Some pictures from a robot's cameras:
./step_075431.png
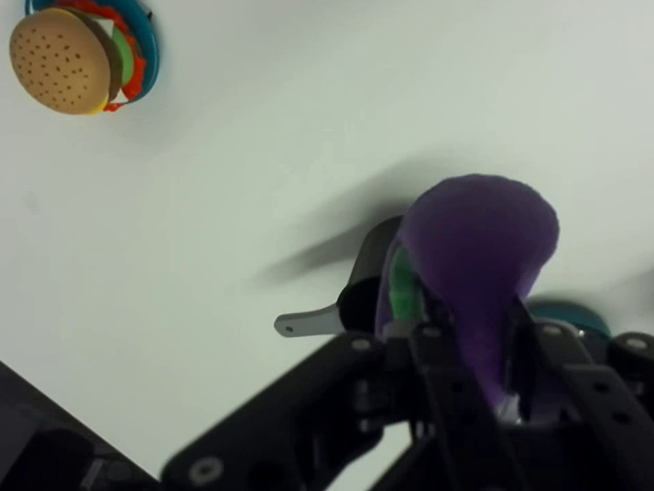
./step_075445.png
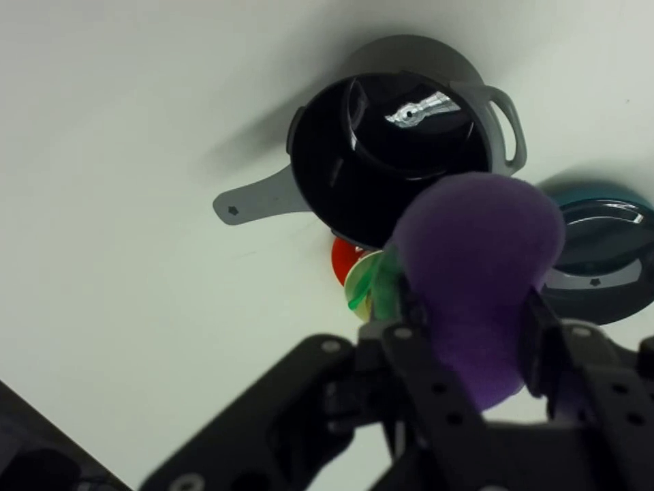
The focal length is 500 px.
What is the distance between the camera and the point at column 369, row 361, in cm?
about 12.3 cm
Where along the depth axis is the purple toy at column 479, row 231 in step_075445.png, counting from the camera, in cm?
about 15.2 cm
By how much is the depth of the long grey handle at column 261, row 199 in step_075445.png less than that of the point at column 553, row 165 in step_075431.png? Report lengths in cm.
6.5 cm
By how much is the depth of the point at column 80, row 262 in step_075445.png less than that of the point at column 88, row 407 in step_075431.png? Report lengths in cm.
21.9 cm
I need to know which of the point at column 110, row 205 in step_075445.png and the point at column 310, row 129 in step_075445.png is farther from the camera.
the point at column 110, row 205 in step_075445.png
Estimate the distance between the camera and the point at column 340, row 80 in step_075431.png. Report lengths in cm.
about 38.0 cm
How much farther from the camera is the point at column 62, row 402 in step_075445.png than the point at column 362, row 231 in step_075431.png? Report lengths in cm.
16.0 cm
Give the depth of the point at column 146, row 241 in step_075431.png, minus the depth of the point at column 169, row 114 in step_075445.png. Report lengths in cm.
12.2 cm
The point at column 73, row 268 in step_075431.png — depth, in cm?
about 55.2 cm
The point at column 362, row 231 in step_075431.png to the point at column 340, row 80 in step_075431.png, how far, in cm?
about 13.7 cm
